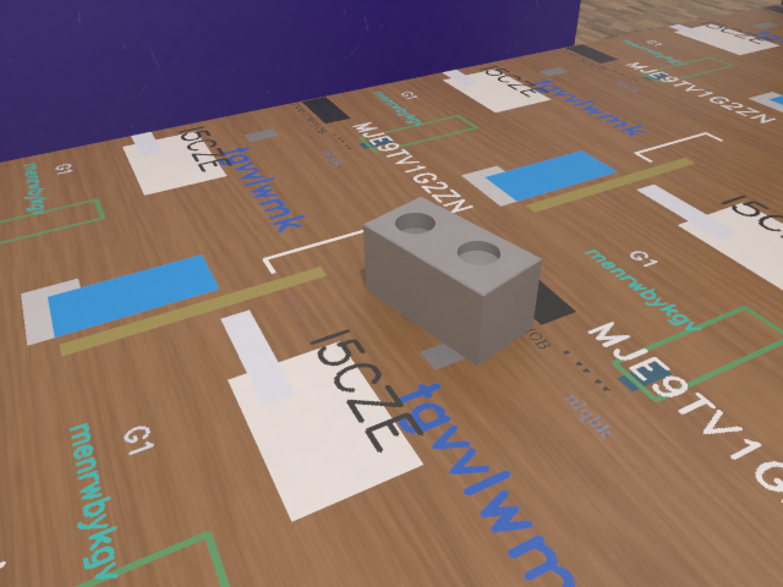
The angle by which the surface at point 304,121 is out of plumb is 90°.
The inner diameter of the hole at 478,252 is 1.6 centimetres.
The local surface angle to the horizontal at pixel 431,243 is 0°.
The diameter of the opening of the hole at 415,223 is 1.6 centimetres.
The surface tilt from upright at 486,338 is 0°.
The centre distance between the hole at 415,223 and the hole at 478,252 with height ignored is 3.1 centimetres.
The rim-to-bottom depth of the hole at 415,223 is 0.7 centimetres.
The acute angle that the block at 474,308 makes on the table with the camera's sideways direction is 48°.
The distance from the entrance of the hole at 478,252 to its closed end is 0.4 centimetres.
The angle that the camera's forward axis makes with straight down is 52°.
